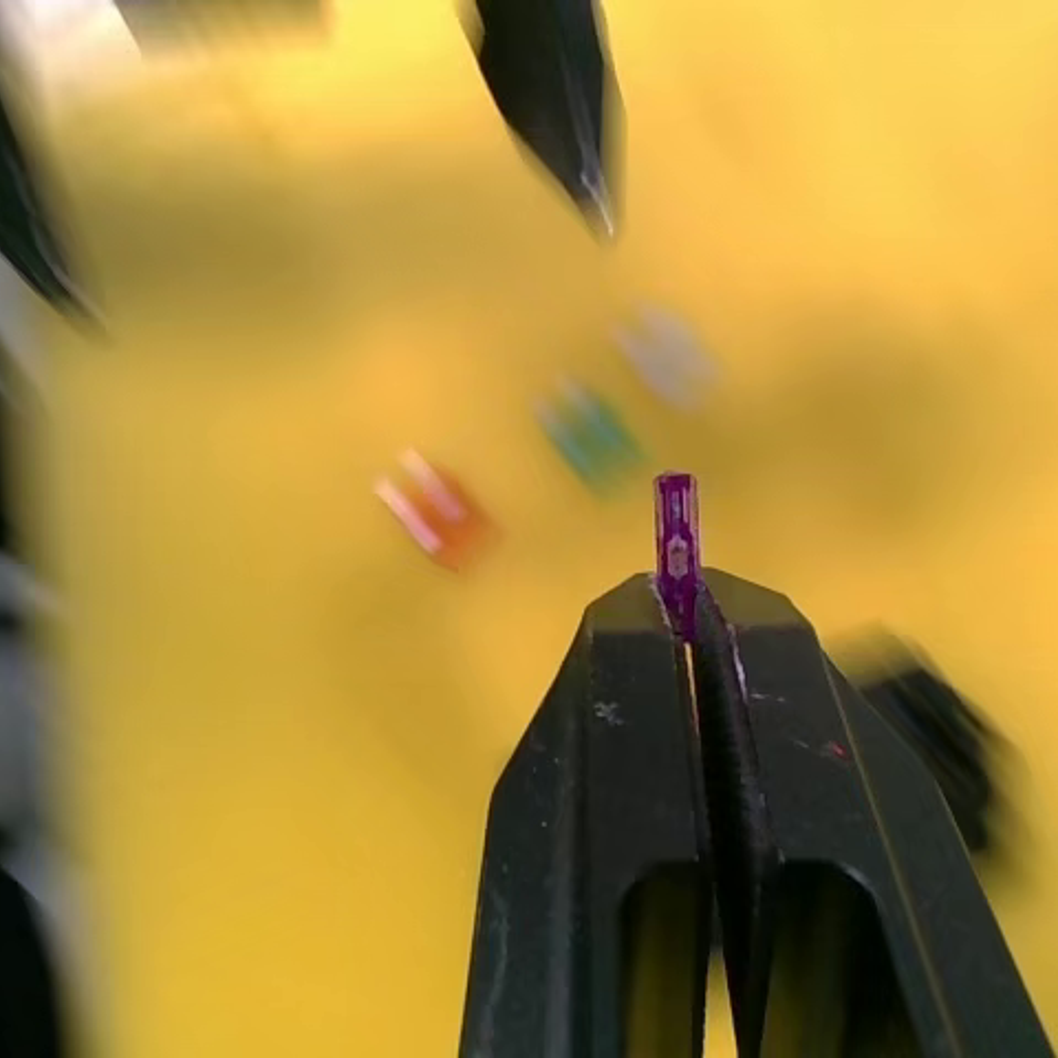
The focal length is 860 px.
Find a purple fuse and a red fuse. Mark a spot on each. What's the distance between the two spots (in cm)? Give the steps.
Purple fuse: at (675, 490), depth ≈ 9.8 cm
Red fuse: at (439, 516), depth ≈ 22.7 cm
Offset across the image ≈ 5.2 cm
Depth offset = 22.7 - 9.8 = 12.9 cm
Distance = √(offset across the image² + depth offset²) = √(5.2² + 12.9²) = 13.9 cm
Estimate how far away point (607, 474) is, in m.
0.229
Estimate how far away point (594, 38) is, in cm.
14.6
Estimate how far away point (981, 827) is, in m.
0.180
